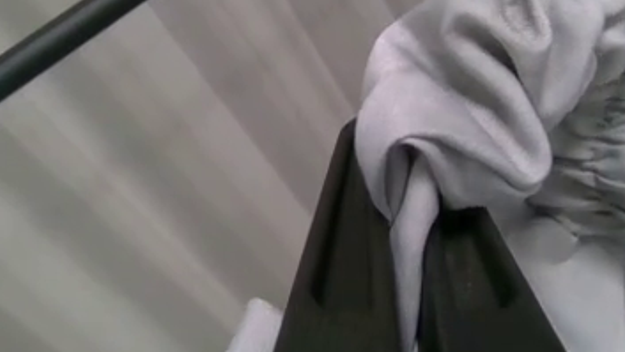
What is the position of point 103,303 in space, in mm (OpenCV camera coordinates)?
(-396, 241, 1121)

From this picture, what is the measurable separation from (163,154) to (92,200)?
14.7 cm

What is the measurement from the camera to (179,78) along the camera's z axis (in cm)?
104.0

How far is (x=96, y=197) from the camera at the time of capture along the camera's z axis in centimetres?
104.7

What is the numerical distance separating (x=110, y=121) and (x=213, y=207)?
270 mm

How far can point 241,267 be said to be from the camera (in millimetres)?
1244

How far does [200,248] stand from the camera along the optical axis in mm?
1181

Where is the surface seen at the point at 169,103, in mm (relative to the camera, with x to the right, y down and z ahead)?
(-258, -133, 1046)

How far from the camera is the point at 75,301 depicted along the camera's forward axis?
109.5 centimetres

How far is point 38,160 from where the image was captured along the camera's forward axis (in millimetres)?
981

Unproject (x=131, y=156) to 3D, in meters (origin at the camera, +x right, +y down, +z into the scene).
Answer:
(-0.324, -0.036, 1.049)

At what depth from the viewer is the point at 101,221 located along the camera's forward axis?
1.07 metres

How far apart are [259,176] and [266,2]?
34.8 cm

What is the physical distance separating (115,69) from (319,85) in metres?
0.39

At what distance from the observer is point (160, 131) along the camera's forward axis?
105.8cm

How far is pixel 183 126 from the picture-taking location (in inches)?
42.26

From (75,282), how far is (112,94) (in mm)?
358
